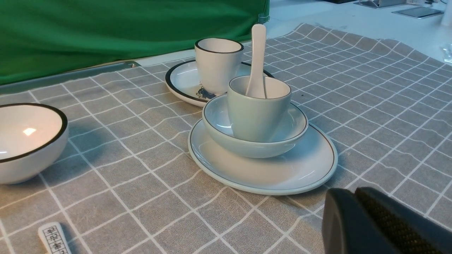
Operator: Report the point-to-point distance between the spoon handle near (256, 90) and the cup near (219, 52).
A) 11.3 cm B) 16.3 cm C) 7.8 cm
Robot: B) 16.3 cm
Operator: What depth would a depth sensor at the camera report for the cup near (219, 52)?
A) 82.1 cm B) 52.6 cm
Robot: B) 52.6 cm
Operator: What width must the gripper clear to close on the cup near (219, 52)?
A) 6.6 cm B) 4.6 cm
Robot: A) 6.6 cm
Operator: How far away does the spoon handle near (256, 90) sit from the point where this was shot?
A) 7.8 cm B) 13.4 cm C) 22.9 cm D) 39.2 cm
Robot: D) 39.2 cm
